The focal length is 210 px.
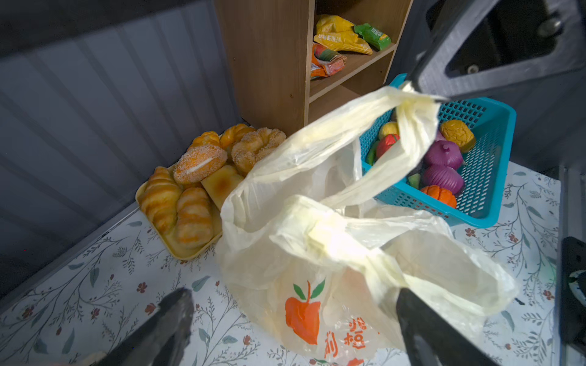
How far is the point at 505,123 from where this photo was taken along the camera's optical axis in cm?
43.4

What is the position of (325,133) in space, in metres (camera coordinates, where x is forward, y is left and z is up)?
(0.106, -0.016, 0.024)

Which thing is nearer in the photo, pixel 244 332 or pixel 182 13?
pixel 244 332

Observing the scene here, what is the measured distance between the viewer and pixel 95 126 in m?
0.36

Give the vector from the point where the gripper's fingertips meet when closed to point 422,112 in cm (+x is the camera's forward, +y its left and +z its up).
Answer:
(0.6, -6.4, 8.3)

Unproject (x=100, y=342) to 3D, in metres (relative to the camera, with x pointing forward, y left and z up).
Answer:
(0.313, 0.295, -0.228)

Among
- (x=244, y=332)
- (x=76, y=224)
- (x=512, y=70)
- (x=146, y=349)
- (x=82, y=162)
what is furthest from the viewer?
(x=76, y=224)

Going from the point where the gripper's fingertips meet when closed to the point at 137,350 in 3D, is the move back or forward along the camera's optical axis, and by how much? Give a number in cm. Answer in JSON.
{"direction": "back", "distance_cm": 3.0}

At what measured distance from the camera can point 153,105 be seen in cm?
41.6

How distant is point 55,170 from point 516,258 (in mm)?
826

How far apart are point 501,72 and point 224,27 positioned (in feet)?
1.57

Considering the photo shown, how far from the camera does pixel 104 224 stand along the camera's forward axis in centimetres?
43.7

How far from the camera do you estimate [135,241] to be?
403 millimetres

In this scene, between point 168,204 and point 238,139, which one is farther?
point 238,139

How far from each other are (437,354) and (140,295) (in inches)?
17.12

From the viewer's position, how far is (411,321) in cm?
8.3

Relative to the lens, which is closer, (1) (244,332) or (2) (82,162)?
(1) (244,332)

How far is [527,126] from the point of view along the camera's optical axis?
49.9cm

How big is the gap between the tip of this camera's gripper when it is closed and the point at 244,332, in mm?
291

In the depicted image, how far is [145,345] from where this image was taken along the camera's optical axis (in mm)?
67

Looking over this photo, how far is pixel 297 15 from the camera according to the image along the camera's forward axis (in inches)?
11.11

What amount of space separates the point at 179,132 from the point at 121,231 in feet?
0.75

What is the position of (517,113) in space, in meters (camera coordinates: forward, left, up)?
(0.497, -0.545, 0.158)

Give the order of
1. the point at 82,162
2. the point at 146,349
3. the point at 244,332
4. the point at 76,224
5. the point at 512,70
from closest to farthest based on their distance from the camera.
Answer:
the point at 146,349 → the point at 512,70 → the point at 244,332 → the point at 82,162 → the point at 76,224

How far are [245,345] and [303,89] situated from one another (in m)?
0.39

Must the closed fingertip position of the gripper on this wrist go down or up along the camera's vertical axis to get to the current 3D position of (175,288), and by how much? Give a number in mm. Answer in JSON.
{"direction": "down", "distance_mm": 119}

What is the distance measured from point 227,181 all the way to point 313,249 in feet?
1.14
